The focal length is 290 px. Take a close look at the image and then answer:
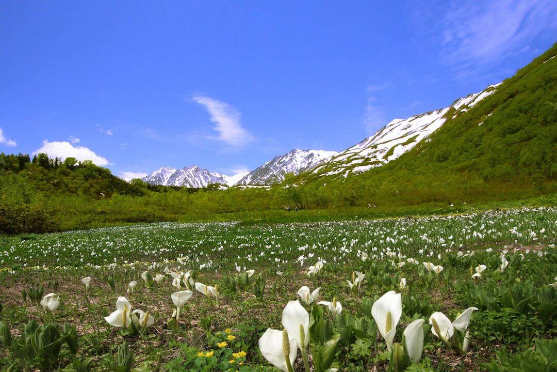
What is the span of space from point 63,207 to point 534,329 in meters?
60.3

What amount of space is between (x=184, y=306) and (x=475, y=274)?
4307 mm

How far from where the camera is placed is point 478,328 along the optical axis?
300cm

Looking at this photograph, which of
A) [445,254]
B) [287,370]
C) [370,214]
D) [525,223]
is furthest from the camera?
[370,214]

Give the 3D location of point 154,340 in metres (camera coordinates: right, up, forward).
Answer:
(-1.43, -1.79, 3.40)

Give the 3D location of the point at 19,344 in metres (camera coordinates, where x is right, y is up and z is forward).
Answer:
(-2.45, -1.50, 2.79)

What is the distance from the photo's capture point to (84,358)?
2975mm

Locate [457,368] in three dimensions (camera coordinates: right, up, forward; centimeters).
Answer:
(154, -156, 252)

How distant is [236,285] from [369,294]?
247 centimetres

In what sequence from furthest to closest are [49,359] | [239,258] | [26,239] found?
[26,239], [239,258], [49,359]

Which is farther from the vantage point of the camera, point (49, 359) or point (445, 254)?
point (445, 254)

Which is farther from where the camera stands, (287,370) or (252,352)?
(252,352)

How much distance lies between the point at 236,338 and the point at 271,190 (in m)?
74.8

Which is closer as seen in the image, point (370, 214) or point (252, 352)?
point (252, 352)

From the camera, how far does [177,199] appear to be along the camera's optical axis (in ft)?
230

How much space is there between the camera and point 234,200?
69.4 metres

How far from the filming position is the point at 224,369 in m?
2.54

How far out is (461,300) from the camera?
4250 mm

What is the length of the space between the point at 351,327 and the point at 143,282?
5.90 meters

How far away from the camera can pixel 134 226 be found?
3988 centimetres

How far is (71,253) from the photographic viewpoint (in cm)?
1470

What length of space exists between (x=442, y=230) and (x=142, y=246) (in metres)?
15.5

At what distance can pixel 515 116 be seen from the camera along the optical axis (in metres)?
61.7
